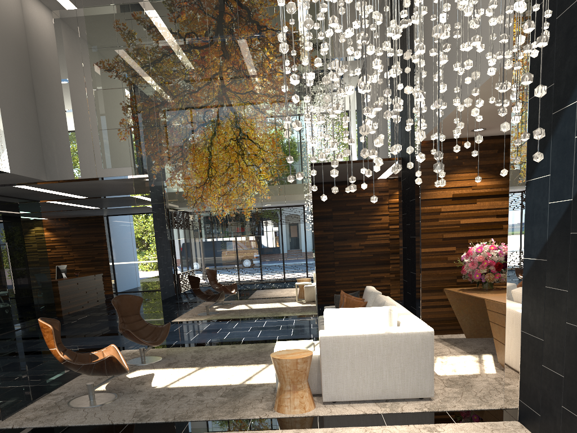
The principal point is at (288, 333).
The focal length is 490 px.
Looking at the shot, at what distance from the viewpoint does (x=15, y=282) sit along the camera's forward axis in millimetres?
10398

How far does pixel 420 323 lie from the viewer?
15.2ft

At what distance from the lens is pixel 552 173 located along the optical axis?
125 inches

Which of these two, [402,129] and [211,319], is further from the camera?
[211,319]

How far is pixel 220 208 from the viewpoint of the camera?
7550 millimetres

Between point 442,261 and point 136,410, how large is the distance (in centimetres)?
479

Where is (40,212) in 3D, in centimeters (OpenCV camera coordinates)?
(-586, -284, 1147)

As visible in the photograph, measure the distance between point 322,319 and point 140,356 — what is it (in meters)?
2.57

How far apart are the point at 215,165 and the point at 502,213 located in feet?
14.1

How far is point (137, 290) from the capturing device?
1805cm

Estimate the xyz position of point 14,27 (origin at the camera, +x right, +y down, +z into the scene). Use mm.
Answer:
(-4370, -4874, 7745)

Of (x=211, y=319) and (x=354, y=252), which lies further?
(x=354, y=252)

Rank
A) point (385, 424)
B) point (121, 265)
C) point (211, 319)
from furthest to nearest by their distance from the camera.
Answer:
point (121, 265), point (211, 319), point (385, 424)

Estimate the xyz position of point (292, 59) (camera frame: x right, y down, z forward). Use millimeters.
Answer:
(54, -4002, 7106)

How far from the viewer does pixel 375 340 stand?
173 inches

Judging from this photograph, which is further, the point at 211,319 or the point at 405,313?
the point at 211,319

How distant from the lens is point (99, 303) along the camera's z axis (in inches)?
568

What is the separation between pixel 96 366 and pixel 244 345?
2914mm

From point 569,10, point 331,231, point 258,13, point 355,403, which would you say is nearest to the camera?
point 569,10

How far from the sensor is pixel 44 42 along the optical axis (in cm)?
807

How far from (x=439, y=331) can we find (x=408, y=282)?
45.0 inches

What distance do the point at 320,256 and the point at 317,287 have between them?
74 cm

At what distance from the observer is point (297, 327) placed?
869 centimetres
